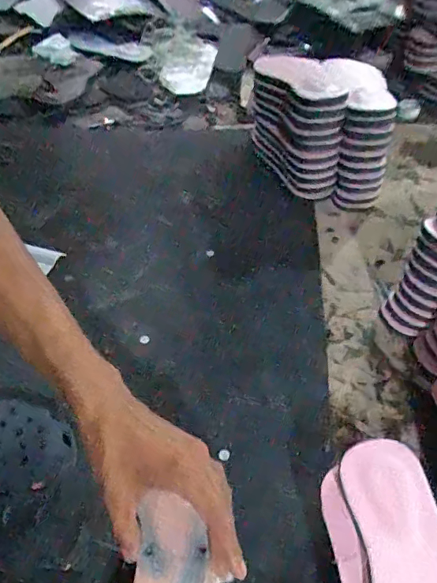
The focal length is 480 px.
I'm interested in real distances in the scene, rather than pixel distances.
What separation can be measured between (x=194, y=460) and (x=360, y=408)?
27.6 centimetres

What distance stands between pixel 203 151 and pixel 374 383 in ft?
2.15

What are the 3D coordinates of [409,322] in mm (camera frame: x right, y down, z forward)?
(251, 43, 638)

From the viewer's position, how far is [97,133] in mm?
1108

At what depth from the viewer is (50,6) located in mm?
1434

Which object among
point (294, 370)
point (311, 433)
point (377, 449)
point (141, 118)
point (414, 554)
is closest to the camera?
point (414, 554)

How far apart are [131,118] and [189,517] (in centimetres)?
96.7

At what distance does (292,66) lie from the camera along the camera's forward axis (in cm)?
87.5

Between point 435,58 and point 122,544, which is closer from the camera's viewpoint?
point 122,544

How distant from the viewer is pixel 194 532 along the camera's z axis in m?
0.39

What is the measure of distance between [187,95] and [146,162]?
0.26m

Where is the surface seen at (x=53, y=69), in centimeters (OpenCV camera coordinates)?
(-38.4, -50.7, 120.1)

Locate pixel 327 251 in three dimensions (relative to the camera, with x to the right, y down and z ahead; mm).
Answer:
(169, -59, 766)

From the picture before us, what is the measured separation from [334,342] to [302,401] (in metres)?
0.10

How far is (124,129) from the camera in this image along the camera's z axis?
3.666 feet

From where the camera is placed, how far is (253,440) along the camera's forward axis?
1.804 ft

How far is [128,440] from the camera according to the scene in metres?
0.36

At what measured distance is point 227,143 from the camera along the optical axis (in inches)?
41.46

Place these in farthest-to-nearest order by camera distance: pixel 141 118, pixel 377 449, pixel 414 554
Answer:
pixel 141 118, pixel 377 449, pixel 414 554

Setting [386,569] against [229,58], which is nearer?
[386,569]

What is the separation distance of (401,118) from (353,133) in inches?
13.49

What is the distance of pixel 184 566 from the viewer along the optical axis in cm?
37.3

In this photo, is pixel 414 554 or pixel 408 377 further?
pixel 408 377
